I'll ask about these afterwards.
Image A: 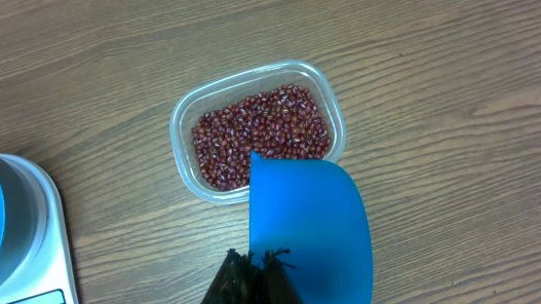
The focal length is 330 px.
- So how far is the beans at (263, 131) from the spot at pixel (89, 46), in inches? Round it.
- 10 in or so.
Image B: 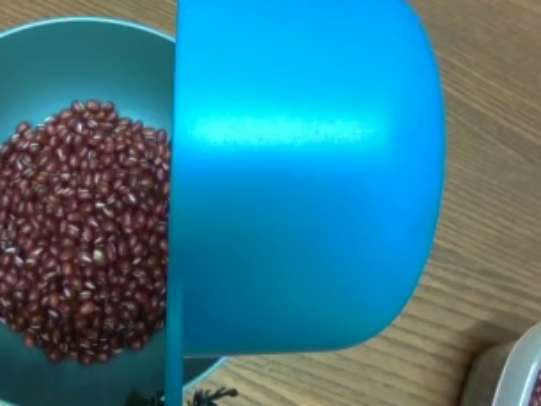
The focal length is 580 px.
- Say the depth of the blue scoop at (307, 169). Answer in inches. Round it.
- Close to 4 in.
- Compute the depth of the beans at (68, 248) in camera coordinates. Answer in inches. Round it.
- The camera is 10 in from the beans at (68, 248).
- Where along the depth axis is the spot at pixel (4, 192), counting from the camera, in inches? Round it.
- Its depth is about 10 in.
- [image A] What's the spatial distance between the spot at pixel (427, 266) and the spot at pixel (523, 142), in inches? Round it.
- Around 7 in.
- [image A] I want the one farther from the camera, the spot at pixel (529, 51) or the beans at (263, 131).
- The spot at pixel (529, 51) is the farther one.
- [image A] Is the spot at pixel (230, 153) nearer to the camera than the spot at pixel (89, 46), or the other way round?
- The spot at pixel (230, 153) is closest.
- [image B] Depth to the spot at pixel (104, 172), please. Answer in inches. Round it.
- Depth: 11 in.
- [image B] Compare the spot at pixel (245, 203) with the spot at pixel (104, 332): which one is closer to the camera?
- Closer: the spot at pixel (245, 203)
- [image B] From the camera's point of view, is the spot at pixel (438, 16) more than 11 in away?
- yes
